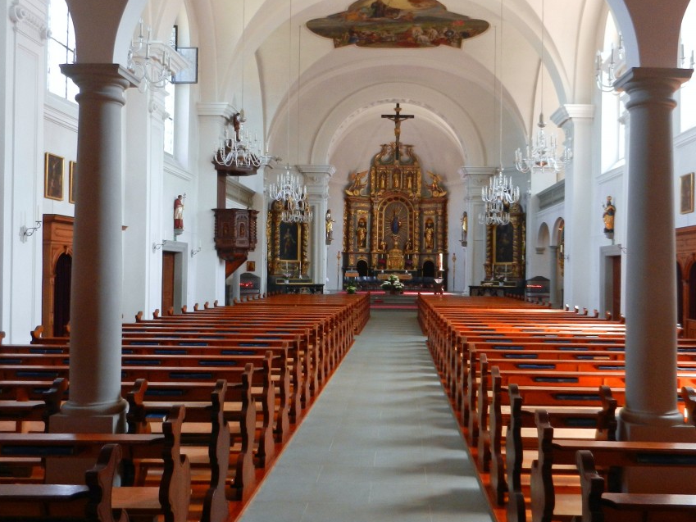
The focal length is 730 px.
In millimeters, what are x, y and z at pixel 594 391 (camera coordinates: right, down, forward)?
(1803, 952, 5258)

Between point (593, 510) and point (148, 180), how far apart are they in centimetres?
1156

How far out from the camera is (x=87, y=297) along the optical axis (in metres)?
5.10

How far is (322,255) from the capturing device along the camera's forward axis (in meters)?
27.1

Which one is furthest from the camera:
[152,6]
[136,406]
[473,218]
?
[473,218]

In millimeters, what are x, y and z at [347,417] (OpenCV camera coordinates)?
(-4, 1696, 7951)

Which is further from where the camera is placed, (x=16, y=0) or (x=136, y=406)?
(x=16, y=0)

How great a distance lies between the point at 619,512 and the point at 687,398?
6.15 feet

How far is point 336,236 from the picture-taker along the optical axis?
3279 cm

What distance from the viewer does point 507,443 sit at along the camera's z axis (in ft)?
15.5

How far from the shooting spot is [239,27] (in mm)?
16011

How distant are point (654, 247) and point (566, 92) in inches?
467

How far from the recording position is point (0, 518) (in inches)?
124

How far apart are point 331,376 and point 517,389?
652 centimetres

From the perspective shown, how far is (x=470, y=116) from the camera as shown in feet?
83.1

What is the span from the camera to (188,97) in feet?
54.3

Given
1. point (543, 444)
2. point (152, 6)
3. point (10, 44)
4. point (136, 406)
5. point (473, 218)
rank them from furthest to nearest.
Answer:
1. point (473, 218)
2. point (152, 6)
3. point (10, 44)
4. point (136, 406)
5. point (543, 444)

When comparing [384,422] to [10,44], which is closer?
[384,422]

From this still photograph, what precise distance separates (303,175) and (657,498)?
23992 mm

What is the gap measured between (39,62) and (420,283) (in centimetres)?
2329

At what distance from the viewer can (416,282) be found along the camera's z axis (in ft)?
105

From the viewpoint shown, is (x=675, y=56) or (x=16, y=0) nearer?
(x=675, y=56)

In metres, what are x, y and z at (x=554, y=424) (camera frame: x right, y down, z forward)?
(1.29, 1.02, 4.52)
